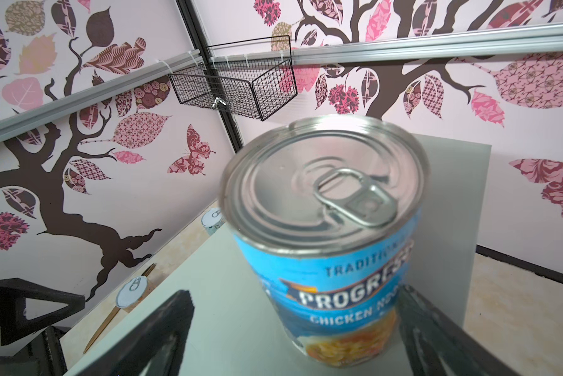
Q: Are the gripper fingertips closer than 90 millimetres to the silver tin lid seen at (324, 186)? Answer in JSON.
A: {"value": true}
